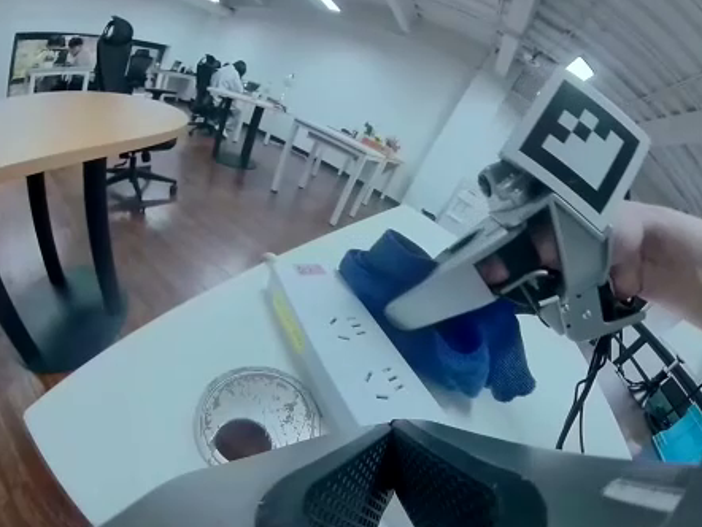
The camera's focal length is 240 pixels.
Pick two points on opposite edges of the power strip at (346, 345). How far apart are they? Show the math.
Real size ≈ 5.4 cm
Endpoints: (308, 374), (376, 323)
Apparent size = √((376 − 308)² + (374 − 323)²) = 85 px
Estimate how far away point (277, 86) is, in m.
1.864
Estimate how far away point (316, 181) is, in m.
2.850
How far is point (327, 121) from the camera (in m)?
3.131
